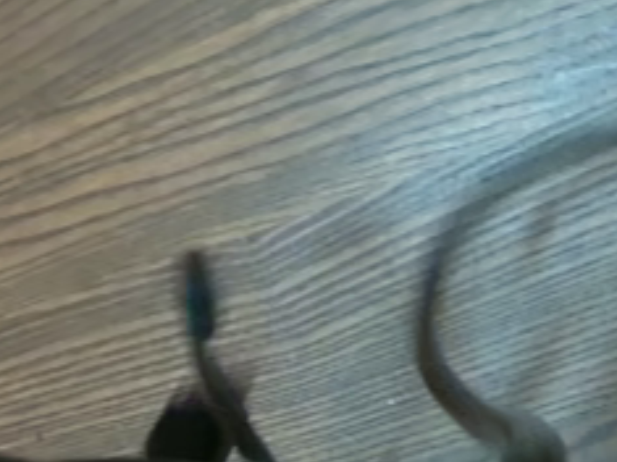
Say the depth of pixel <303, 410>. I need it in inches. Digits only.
11.7
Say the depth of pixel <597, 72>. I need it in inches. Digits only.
10.3
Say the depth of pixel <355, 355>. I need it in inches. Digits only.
11.4
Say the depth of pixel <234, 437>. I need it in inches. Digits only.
12.0
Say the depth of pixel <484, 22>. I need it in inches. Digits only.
10.7
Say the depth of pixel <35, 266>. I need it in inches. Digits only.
13.1
